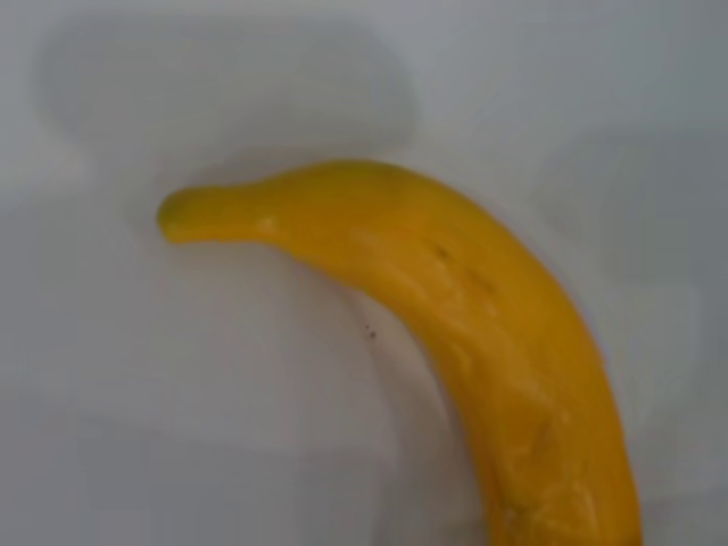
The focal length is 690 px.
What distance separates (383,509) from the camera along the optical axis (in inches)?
7.23

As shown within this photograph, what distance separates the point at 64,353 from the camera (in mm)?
166

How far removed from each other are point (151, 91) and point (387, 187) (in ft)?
0.224

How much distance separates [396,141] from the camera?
19.6 centimetres

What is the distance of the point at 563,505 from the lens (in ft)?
0.500

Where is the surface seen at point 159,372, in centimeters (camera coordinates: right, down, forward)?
(-4.8, 2.4, 17.1)

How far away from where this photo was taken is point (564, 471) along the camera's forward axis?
15.2cm

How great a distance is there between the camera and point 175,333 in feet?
0.567

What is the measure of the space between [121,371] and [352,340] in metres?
0.058

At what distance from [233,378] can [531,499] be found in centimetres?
7.7

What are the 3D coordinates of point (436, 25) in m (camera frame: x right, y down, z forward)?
(0.023, -0.073, 0.204)

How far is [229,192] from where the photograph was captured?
0.527 feet

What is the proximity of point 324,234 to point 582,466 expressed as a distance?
7.6cm

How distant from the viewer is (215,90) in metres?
0.182

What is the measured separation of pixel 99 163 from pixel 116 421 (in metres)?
0.063

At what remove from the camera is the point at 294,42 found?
0.190m

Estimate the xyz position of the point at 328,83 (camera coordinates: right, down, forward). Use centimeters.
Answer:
(-0.8, -5.3, 19.2)

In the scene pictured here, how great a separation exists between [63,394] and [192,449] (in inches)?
1.31
